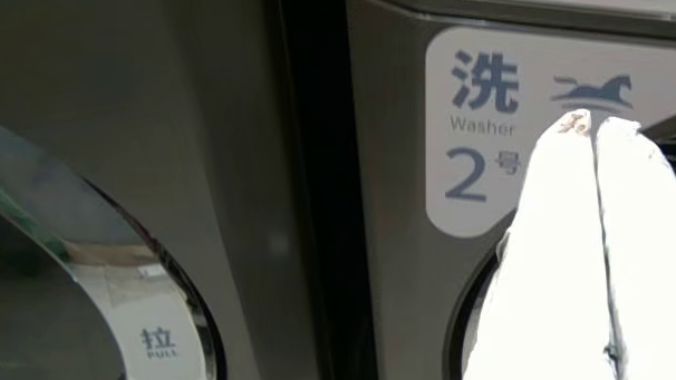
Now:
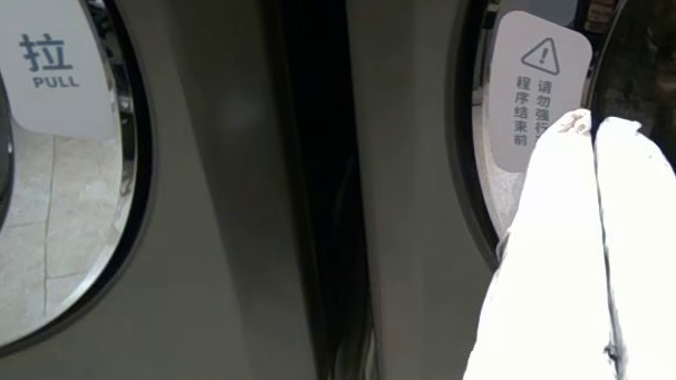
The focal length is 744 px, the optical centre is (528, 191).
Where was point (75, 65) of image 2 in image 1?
[177, 344]
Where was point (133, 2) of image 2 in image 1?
[221, 309]
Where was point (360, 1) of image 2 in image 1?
[382, 302]
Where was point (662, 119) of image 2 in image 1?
hidden
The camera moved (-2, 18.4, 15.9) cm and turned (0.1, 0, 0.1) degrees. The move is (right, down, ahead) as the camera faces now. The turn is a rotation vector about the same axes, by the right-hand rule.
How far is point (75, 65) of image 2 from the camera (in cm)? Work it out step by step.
Match in image 1: (177, 344)
Lens distortion: small
Corrected for the turn = (177, 344) rotated by (-0.1, 0, -0.1) degrees = (177, 346)
Disparity in y = 346 - 65 = 281 px
Pixels from centre = 346 - 191 = 155 px
Depth = (focal length · move down - pixels from centre · move ahead) / disparity = (744 · 18.4 - 155 · 15.9) / 281 = (13689.6 - 2464.5) / 281 = 11225.1 / 281 = 39.9 cm
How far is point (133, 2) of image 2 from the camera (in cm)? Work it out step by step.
Match in image 1: (221, 309)
Lens distortion: small
Corrected for the turn = (221, 309) rotated by (-0.1, 0, -0.1) degrees = (221, 311)
Disparity in y = 311 - 2 = 309 px
Pixels from centre = 311 - 191 = 120 px
Depth = (focal length · move down - pixels from centre · move ahead) / disparity = (744 · 18.4 - 120 · 15.9) / 309 = (13689.6 - 1908) / 309 = 11781.6 / 309 = 38.1 cm
